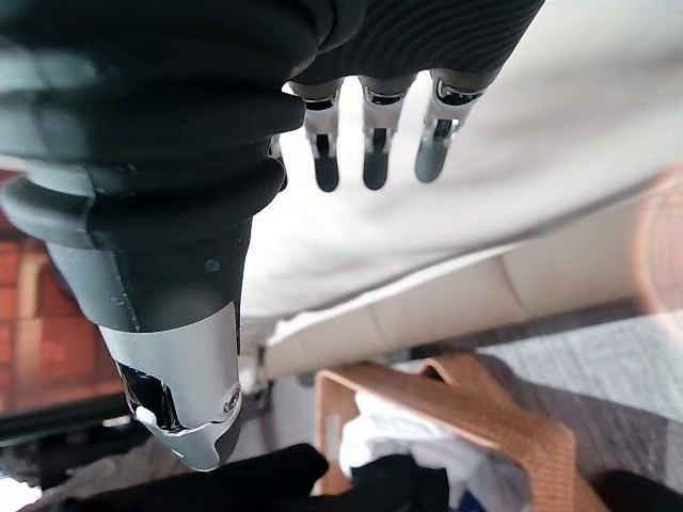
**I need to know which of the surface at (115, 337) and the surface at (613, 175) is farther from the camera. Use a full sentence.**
Checking the surface at (115, 337) against the surface at (613, 175), the farther from the camera turns out to be the surface at (613, 175).

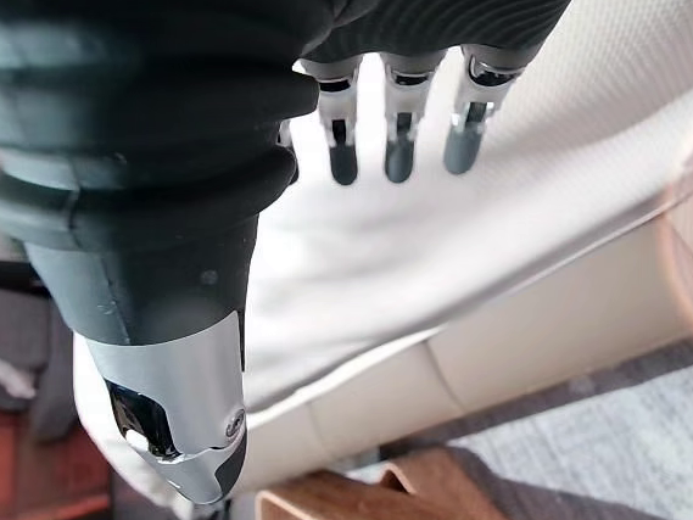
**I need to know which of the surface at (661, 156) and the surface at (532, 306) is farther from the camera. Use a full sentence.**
Checking the surface at (661, 156) against the surface at (532, 306), the farther from the camera turns out to be the surface at (532, 306).

